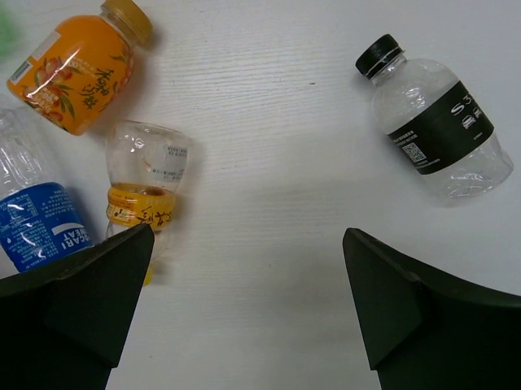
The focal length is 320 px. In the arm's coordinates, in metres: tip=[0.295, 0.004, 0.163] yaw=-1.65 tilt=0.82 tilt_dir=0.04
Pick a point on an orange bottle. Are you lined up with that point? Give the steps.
Orange bottle: pixel (71, 77)
Going straight down, the gripper lands at: (276, 205)
Gap right in the picture ≈ -0.153 m
Gap up in the picture ≈ 0.102 m
Picture right, in the arm's axes = (cos(yaw), sin(yaw)) = (cos(-1.65), sin(-1.65)) = (-0.079, -0.997)
Picture up, in the arm's axes = (-sin(yaw), cos(yaw)) = (0.997, -0.079)
Move = gap right × picture right + gap up × picture up = -0.153 × (-0.079, -0.997) + 0.102 × (0.997, -0.079) = (0.114, 0.144) m
New position = tip + move = (0.295, 0.004) + (0.114, 0.144) = (0.409, 0.148) m
Length of the move = √(0.114² + 0.144²) = 0.184 m
Lined up (within 0.02 m)? 0.184 ≥ 0.02, so no
